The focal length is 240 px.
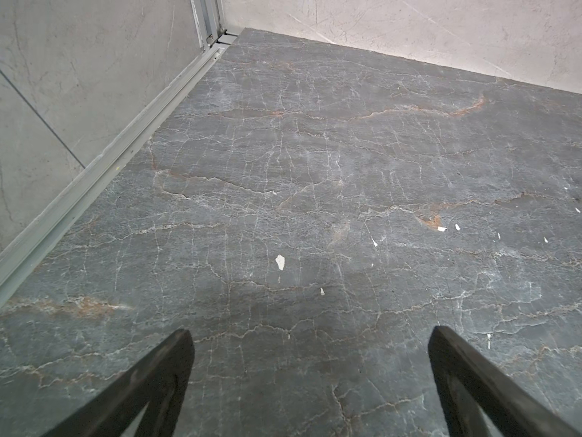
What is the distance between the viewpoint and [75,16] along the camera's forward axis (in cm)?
23.2

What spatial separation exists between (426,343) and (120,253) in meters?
0.20

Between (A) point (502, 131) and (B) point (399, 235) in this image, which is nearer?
(B) point (399, 235)

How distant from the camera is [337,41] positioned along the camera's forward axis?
1.254 feet

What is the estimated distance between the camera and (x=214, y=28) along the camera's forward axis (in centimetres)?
39.4

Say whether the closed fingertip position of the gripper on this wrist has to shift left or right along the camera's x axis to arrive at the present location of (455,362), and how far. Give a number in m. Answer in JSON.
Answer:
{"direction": "right", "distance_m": 0.047}

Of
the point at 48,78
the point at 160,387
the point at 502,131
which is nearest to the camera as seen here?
the point at 160,387

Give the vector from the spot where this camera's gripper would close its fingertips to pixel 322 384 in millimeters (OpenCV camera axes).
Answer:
(10, 37, 39)

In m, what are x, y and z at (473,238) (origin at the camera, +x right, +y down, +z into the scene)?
(0.144, 0.015, 0.181)

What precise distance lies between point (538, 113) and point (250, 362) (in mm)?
407

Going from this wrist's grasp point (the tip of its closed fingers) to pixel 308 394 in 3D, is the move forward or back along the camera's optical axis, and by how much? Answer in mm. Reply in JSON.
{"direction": "forward", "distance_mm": 37}

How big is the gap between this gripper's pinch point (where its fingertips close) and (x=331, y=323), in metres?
0.06

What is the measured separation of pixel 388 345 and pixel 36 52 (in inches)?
13.31

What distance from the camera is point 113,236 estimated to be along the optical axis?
0.18 metres

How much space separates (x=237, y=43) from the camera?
340mm

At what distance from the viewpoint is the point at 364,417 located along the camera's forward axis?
12.7 centimetres

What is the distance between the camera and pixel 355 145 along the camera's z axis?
0.765 feet

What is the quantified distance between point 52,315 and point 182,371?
12.0 cm

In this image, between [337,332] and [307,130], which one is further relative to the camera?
[307,130]

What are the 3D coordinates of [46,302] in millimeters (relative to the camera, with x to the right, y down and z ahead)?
(-144, 46, 161)

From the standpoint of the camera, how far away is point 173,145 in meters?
0.23

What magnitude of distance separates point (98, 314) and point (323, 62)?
13.23 inches

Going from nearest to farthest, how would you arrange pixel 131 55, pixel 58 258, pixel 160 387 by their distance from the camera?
pixel 160 387, pixel 58 258, pixel 131 55

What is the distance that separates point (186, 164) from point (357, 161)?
0.497 ft

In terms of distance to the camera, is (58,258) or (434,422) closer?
(434,422)

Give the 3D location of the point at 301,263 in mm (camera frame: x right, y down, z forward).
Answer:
(8, 29, 171)

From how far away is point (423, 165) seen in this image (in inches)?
8.71
